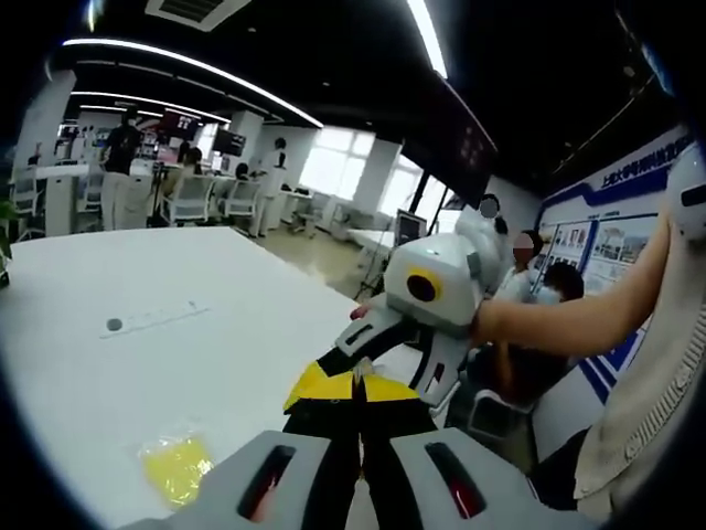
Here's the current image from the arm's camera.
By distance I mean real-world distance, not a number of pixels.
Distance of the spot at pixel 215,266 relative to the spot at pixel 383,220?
approximately 434.5 centimetres
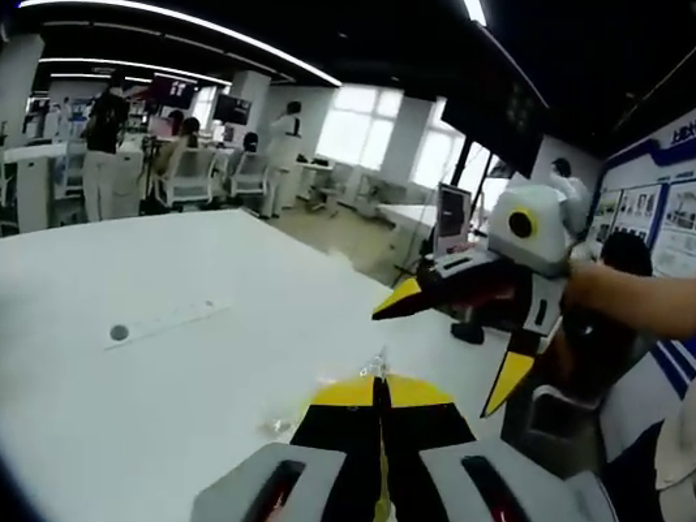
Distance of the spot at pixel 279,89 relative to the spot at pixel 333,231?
approximately 445.4 centimetres
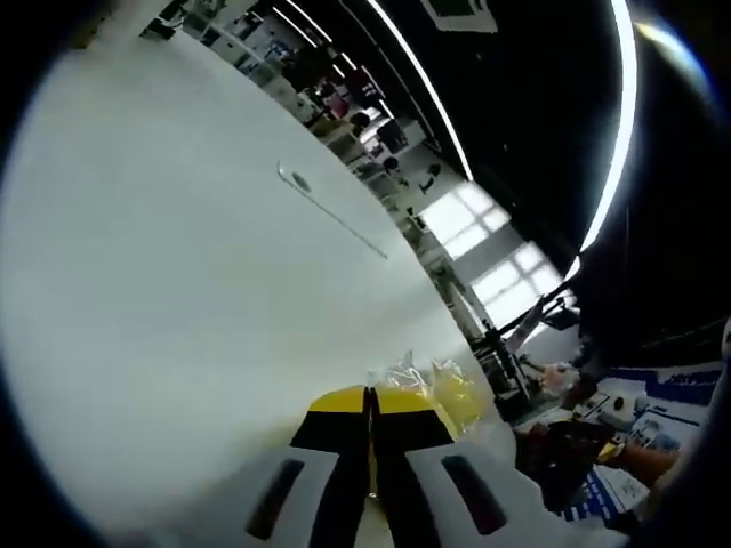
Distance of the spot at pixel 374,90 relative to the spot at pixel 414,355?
approximately 344.6 centimetres
